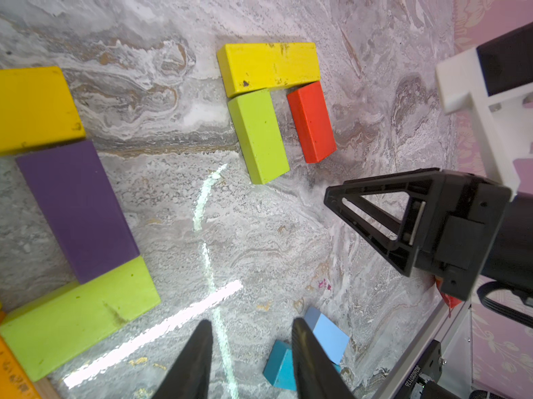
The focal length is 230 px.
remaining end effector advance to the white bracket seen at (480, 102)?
Looks like 8.6 centimeters.
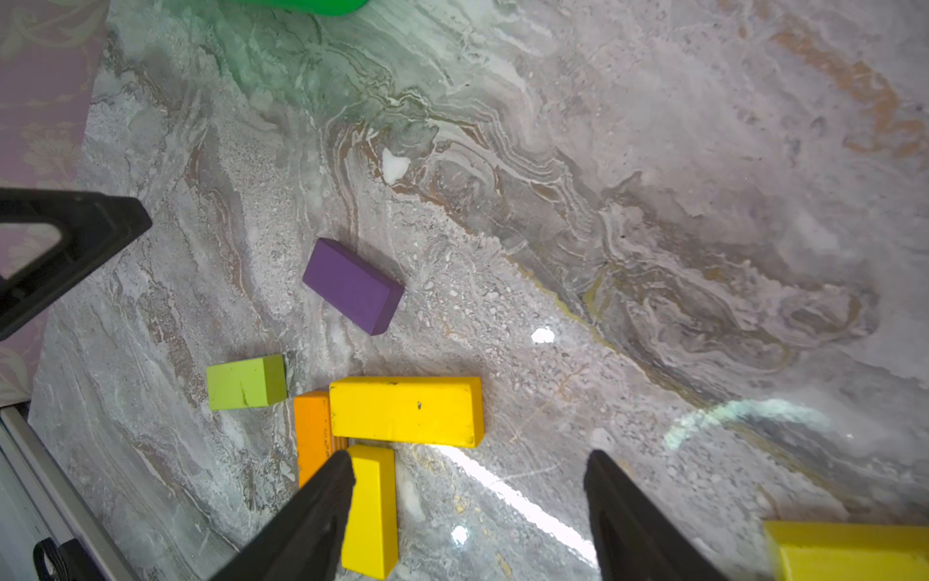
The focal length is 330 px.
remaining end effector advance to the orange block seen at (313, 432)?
Looks like 7.8 centimeters.
